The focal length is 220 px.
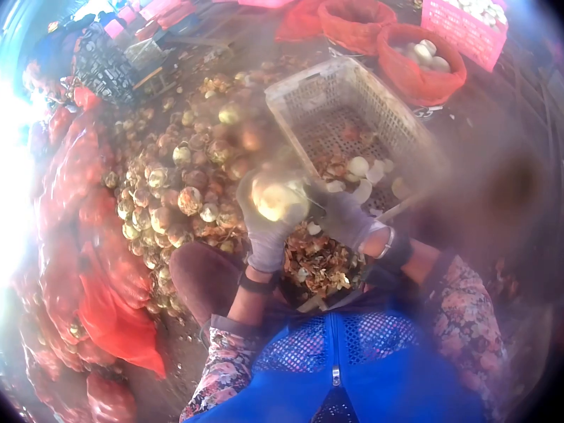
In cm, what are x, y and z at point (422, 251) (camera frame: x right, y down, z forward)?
(21.2, 6.4, 27.4)

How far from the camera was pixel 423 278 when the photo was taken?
0.914 ft

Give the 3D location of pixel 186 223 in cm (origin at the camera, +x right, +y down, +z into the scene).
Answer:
(-32.5, 4.3, 68.8)

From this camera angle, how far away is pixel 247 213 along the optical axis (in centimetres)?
33.1

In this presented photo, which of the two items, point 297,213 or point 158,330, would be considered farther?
point 158,330

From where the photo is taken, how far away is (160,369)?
2.401ft

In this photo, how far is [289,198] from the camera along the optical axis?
1.007 ft

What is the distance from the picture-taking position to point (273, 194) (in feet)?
1.005

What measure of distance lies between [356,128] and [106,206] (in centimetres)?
118.6

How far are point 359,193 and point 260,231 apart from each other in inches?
20.30

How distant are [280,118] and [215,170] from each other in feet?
1.049

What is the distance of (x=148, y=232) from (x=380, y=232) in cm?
78.6

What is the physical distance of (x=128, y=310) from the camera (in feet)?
2.374

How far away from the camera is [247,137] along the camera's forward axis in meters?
0.754

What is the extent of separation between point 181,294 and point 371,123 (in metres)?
0.852

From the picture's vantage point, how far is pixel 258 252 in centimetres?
33.1

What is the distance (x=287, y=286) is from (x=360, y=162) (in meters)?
0.501

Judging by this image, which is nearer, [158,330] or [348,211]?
[348,211]

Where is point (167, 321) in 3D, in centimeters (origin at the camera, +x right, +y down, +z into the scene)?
(-49.4, 49.6, 76.7)

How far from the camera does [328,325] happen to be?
28.2cm
